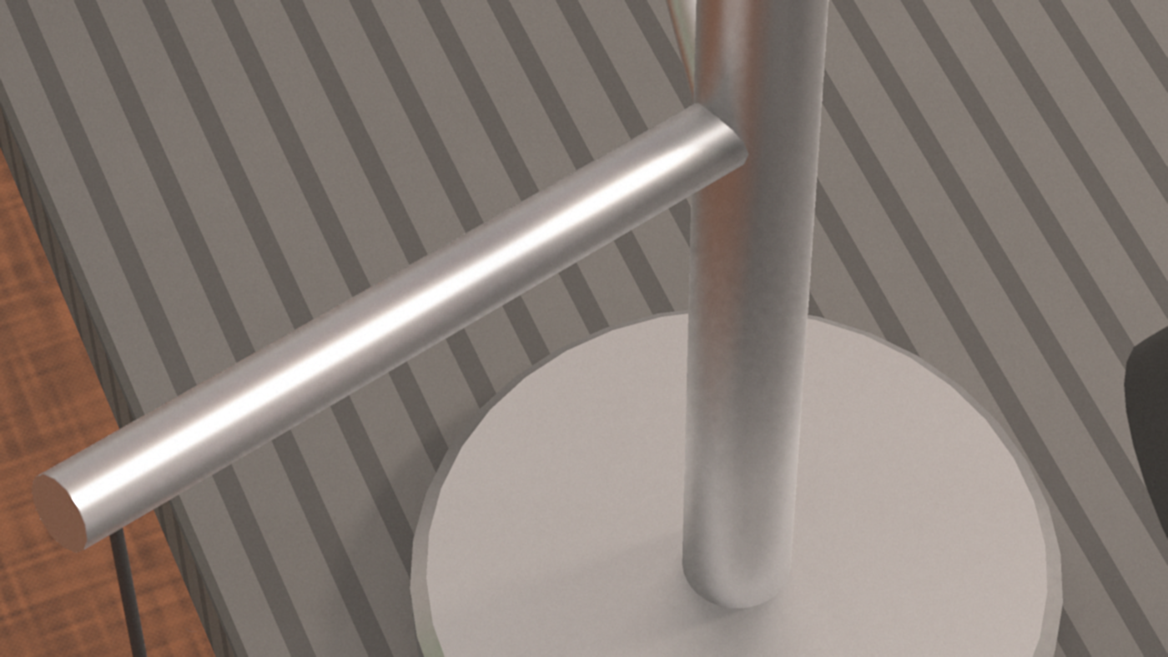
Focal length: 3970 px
Pixel 952,243 has a depth from the camera of 76.5 cm.
Seen from the camera, pixel 733,465 lies at a depth of 66.5 cm.
Pixel 943,510 appears at a camera distance of 71.3 cm.
